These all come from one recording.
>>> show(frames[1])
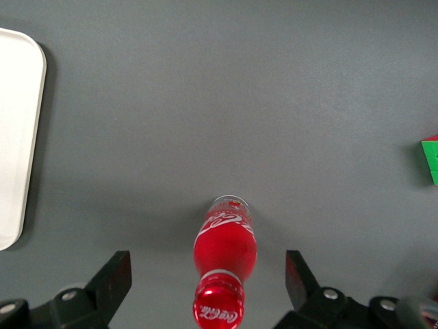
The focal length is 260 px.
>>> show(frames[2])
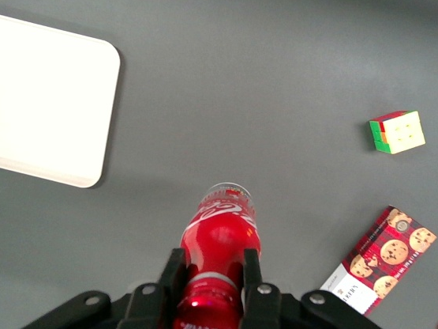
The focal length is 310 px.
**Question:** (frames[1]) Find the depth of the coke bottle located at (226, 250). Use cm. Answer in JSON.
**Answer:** {"answer_cm": 18.6}

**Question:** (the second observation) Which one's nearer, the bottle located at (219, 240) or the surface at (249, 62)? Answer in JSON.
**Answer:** {"answer": "bottle located at (219, 240)"}

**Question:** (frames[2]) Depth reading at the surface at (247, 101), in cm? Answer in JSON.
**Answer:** {"answer_cm": 53.9}

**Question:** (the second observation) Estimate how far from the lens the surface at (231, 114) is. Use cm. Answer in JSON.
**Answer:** {"answer_cm": 54.5}

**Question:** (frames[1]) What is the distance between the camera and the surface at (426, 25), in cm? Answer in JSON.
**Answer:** {"answer_cm": 30.0}

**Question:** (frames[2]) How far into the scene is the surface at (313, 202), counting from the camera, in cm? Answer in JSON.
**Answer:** {"answer_cm": 56.4}

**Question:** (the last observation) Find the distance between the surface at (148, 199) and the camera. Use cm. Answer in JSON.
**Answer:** {"answer_cm": 58.3}

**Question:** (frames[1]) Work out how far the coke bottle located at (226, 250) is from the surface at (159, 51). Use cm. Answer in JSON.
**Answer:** {"answer_cm": 24.4}

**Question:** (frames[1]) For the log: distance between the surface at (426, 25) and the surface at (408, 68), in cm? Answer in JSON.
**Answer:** {"answer_cm": 5.1}

